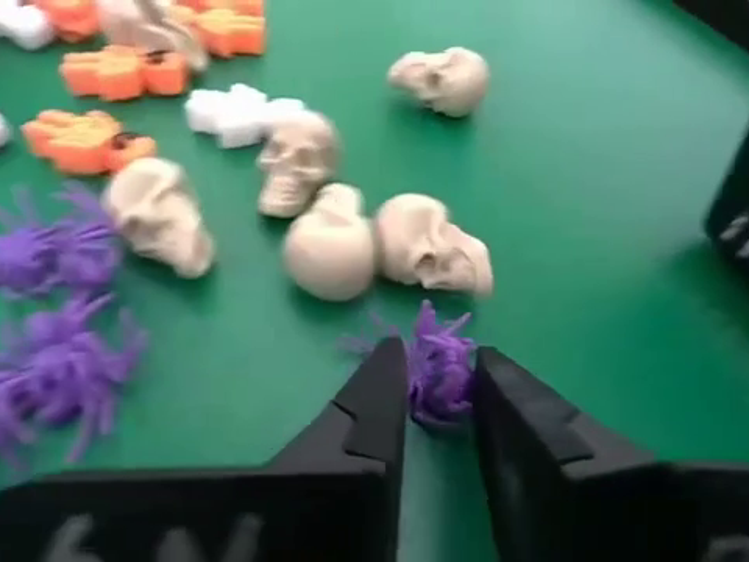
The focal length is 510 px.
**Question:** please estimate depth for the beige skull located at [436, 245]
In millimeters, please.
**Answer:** 123 mm

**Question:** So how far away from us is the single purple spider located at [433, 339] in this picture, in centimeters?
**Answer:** 11.7 cm

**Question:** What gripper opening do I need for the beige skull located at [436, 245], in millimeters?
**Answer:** 28 mm

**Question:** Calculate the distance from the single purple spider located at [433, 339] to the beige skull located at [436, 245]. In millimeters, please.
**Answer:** 23 mm

